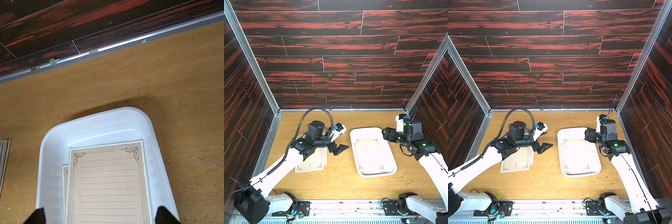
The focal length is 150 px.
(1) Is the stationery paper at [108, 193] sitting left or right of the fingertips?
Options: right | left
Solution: right
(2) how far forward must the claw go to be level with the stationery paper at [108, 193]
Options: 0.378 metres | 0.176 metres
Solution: 0.176 metres
